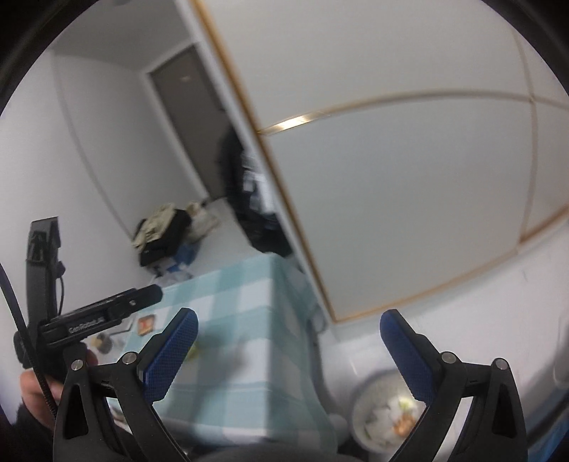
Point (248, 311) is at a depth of 40 cm.
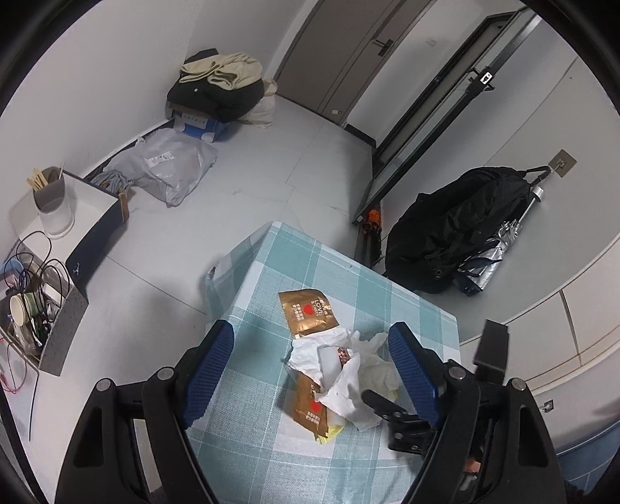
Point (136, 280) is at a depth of 57 cm.
